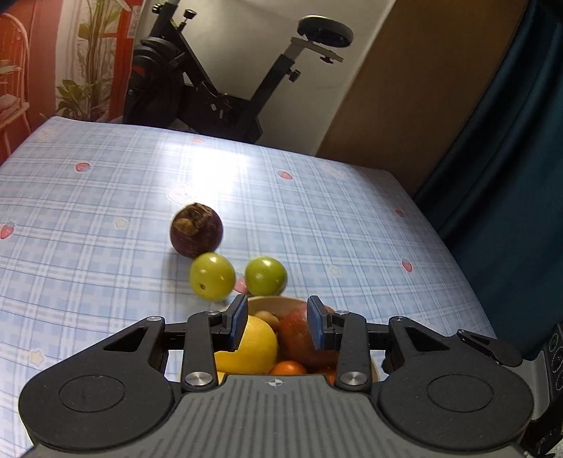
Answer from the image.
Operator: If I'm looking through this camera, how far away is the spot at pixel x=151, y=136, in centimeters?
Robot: 41.7
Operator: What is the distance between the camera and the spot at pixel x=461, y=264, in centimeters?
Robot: 52.7
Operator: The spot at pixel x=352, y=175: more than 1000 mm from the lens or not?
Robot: no
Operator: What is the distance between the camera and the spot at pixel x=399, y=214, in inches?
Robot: 20.8
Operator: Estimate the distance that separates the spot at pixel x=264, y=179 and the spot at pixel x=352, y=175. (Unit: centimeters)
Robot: 23.7
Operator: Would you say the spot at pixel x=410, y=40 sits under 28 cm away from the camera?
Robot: no
